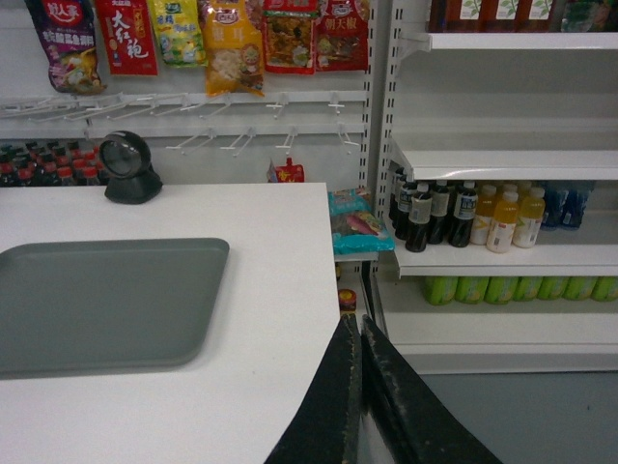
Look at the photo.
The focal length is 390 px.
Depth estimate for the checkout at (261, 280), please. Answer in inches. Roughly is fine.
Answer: About 21in.
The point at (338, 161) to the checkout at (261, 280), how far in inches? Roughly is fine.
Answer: About 33in.
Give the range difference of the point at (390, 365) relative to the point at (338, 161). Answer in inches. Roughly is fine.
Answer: About -48in.
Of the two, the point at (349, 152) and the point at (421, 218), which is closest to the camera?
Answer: The point at (421, 218).
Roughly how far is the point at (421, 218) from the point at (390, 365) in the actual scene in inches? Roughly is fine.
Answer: About 42in.
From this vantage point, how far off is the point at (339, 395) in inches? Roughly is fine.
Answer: About 3in.
